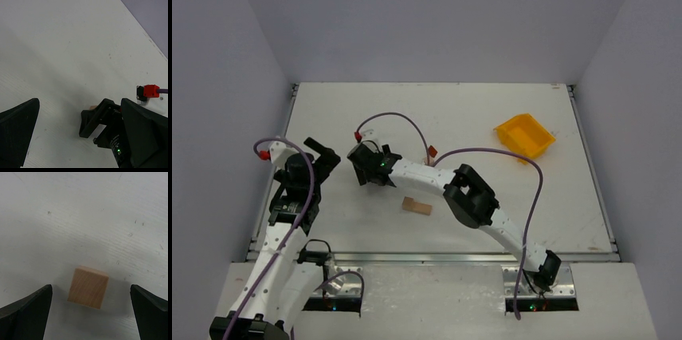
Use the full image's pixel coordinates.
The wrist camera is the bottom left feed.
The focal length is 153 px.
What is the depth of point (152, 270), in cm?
15.7
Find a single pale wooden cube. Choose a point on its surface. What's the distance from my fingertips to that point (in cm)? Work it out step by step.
Where the fingertips would meet: at (92, 285), depth ≈ 14.9 cm
Single pale wooden cube: at (88, 287), depth ≈ 13.8 cm
Ahead = object depth − fingertip depth = 13.8 − 14.9 = -1.1 cm
Right of the fingertips ≈ -0.4 cm
Down from the fingertips ≈ 0.0 cm
Distance = √(ahead² + right² + down²) = √((-1.1)² + (-0.4)² + 0.0²) = 1.2 cm
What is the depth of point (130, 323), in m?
0.160
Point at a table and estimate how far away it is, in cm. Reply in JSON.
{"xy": [129, 206], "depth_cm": 15.4}
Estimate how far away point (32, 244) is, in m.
0.159
